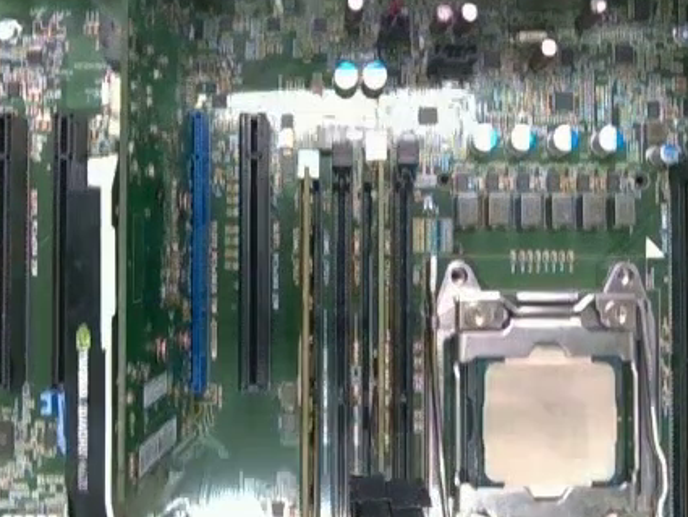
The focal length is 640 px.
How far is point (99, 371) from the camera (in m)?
0.144
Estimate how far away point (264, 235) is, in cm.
21.2
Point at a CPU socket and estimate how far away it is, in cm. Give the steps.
Location: (543, 415)
Edges: (428, 412), (657, 417)
Apparent size = sqrt((657 - 428)^2 + (417 - 412)^2) = 229 px
Actual size: about 7.7 cm
Depth = focal length * actual size / apparent size = 640 * 7.7 / 229 = 21.5 cm
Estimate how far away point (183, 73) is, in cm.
19.3
